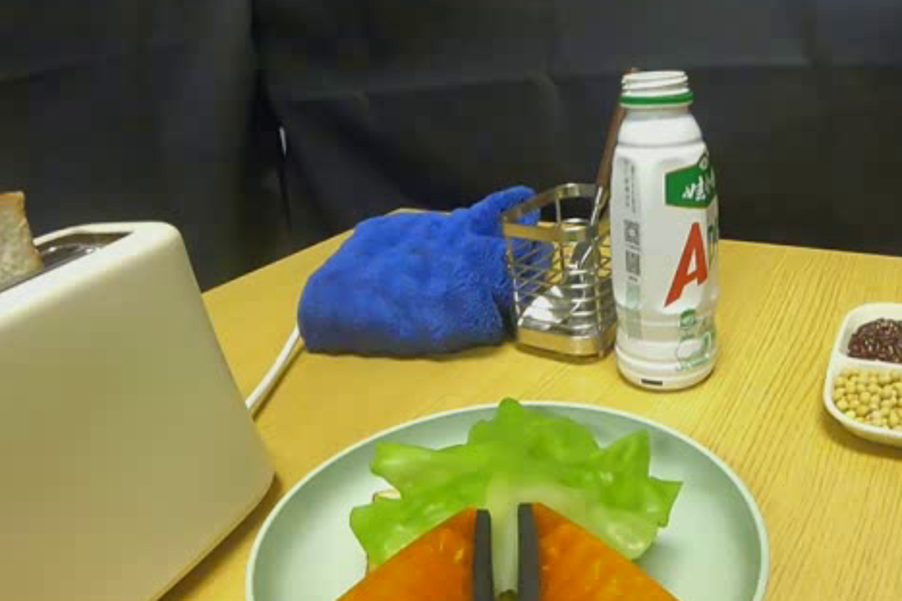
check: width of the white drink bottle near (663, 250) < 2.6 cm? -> No.
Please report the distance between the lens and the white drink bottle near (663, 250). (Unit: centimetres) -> Maybe 33.9 cm.
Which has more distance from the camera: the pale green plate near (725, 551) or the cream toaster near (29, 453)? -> The pale green plate, I'd say.
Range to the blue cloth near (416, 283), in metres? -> It's about 0.464 m away.
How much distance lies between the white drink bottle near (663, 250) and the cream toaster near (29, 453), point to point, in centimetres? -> Estimated: 32.0 cm.
